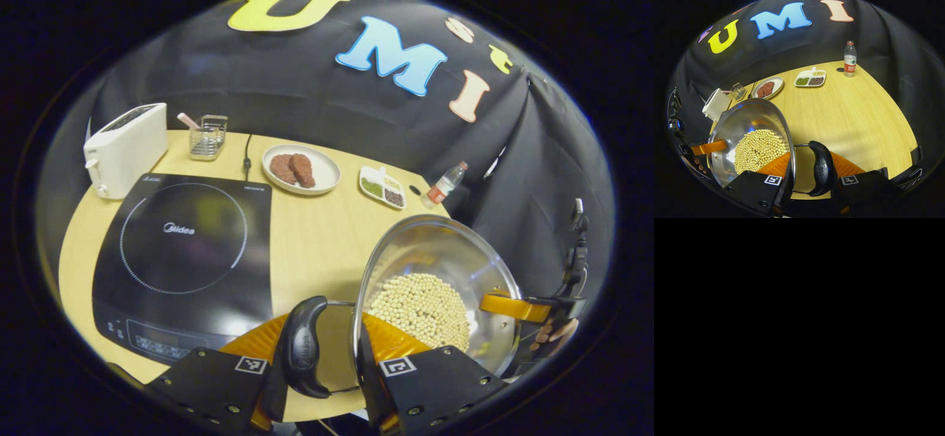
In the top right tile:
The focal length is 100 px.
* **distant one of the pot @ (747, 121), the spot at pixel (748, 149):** the pot @ (747, 121)
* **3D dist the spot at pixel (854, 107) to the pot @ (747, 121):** 36 centimeters
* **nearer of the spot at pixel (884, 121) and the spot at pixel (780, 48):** the spot at pixel (884, 121)
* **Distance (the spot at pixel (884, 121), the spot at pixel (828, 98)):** 25 centimeters
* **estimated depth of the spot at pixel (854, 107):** 32 centimeters
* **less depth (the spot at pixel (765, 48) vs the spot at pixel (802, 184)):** the spot at pixel (802, 184)
